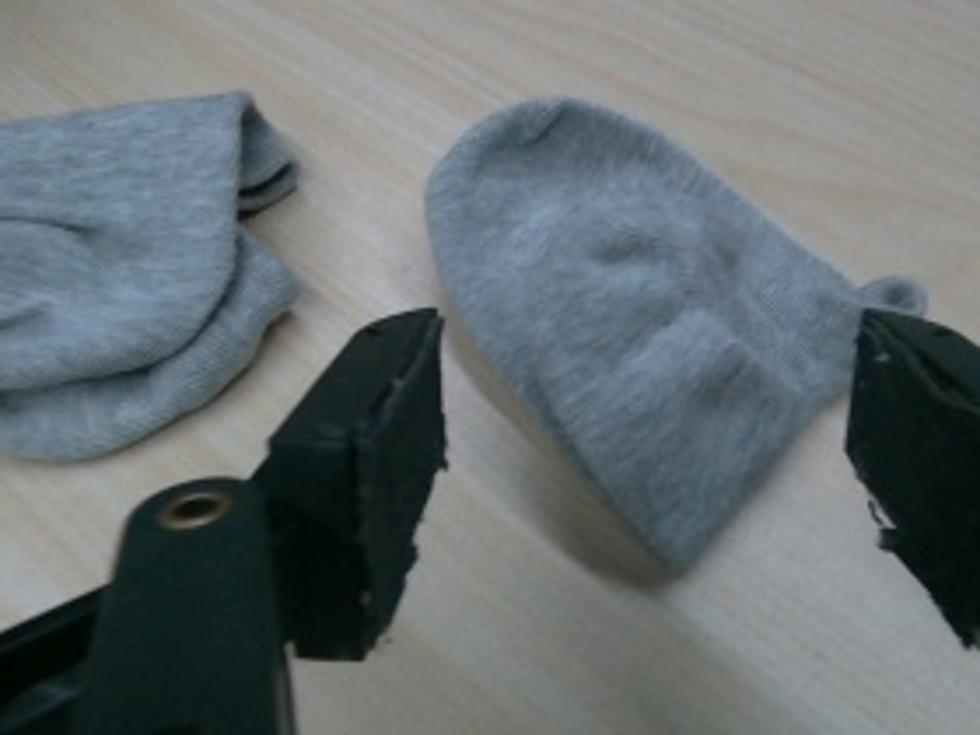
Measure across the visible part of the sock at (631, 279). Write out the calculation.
Physical span ~ 9.6 cm
Edge pixels: (471, 133), (796, 430)
Span in the image = sqrt((796 - 471)**2 + (430 - 133)**2) = 440 px
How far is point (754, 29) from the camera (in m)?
0.241
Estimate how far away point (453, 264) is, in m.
0.162
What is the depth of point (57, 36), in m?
0.216
